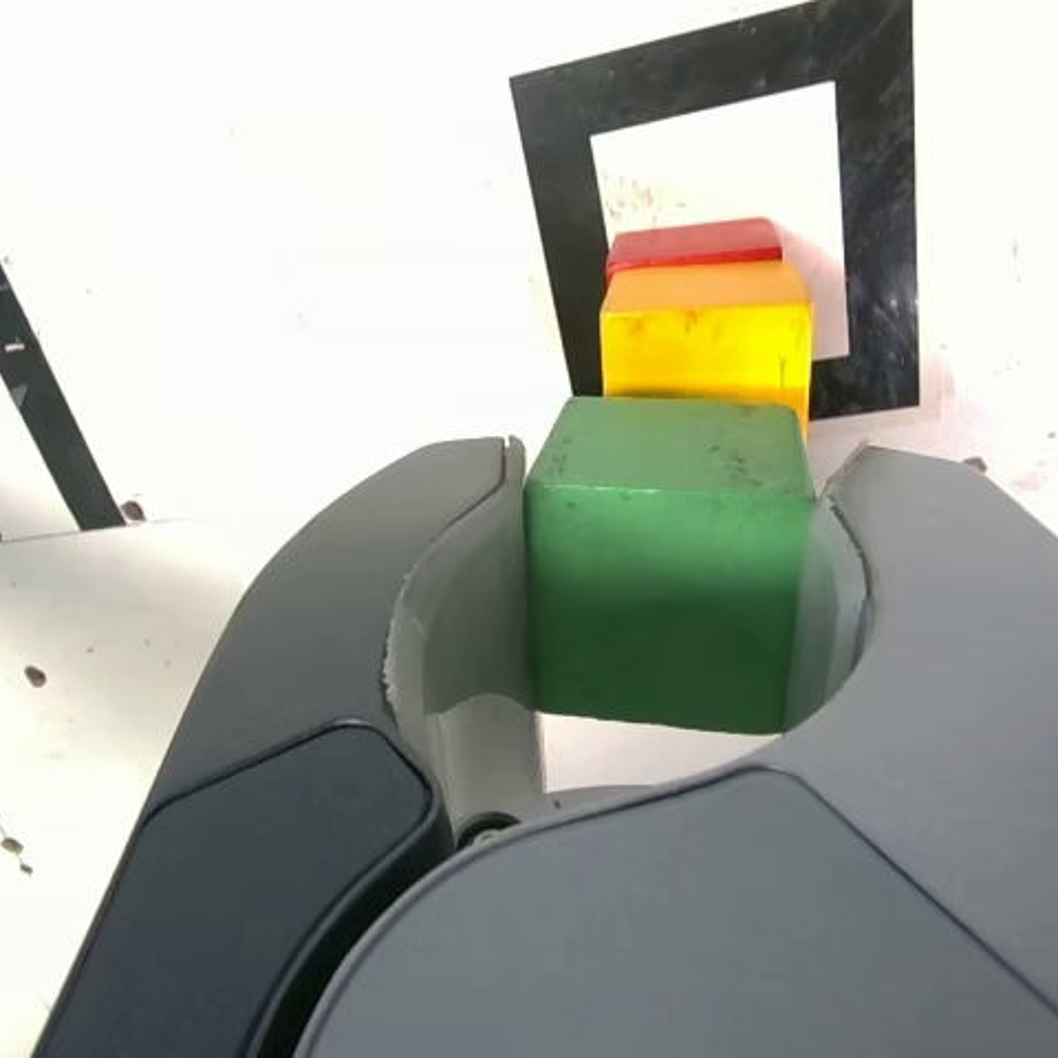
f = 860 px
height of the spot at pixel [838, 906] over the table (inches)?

8.2 in

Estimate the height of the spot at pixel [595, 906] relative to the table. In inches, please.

8.2 in

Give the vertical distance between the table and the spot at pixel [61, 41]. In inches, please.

0.0 in

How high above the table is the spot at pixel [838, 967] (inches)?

8.3 in

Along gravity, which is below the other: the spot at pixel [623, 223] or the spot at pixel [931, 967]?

The spot at pixel [623, 223]

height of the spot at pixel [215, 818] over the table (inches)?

8.0 in

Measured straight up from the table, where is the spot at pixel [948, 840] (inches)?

8.0 in

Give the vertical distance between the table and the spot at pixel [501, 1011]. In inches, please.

8.5 in

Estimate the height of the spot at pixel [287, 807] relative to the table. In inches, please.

7.9 in

